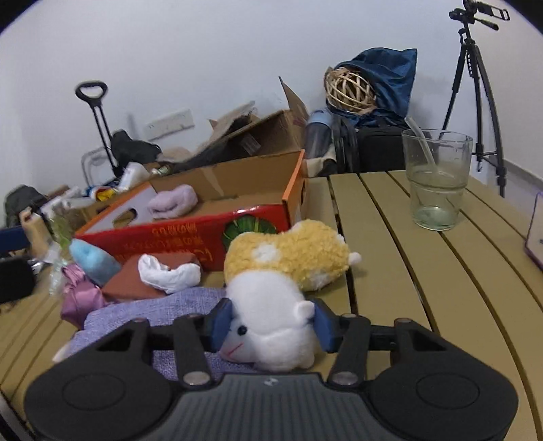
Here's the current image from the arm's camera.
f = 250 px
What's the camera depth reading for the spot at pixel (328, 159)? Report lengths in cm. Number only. 50.7
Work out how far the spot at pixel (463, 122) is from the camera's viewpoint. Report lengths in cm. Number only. 79.7
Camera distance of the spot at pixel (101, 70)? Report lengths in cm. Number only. 82.8
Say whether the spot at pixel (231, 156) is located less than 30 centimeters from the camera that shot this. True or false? false
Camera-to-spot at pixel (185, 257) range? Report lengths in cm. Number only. 24.7
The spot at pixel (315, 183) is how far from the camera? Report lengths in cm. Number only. 45.1
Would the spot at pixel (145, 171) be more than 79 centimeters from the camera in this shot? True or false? false
